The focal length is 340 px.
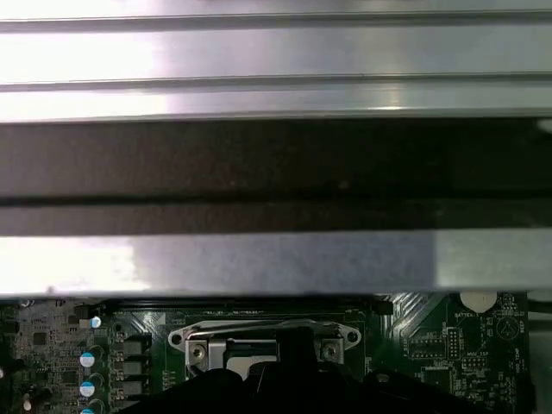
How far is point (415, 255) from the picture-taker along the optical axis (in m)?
0.04

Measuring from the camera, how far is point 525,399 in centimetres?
18.1

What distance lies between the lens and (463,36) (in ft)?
0.69

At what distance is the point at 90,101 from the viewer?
212mm

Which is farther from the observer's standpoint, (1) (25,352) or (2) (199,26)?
(2) (199,26)

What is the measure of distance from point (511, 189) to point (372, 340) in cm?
16.6

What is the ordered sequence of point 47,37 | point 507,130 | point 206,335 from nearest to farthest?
1. point 507,130
2. point 206,335
3. point 47,37

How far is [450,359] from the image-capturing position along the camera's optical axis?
18.3cm

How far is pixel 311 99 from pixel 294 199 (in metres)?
0.19

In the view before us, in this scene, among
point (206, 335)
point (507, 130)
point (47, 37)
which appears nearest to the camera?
point (507, 130)

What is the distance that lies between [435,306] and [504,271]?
0.17 meters

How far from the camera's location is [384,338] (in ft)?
0.60

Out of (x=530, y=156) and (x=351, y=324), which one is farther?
(x=351, y=324)

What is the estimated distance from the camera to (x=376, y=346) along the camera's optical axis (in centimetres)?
18.3

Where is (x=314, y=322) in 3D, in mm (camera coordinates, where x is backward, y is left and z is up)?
(-182, -21, -59)

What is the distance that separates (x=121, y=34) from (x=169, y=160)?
0.728 feet

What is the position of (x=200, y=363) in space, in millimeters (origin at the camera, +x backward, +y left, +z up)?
(-179, 39, -80)

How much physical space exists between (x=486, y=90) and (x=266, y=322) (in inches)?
7.70

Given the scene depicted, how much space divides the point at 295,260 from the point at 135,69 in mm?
217

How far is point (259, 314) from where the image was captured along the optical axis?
0.18 metres

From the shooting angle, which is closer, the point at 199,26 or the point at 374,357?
the point at 374,357

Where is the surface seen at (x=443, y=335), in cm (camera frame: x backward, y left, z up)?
(-18.3, -9.1, -6.7)

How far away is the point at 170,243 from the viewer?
3.6 cm
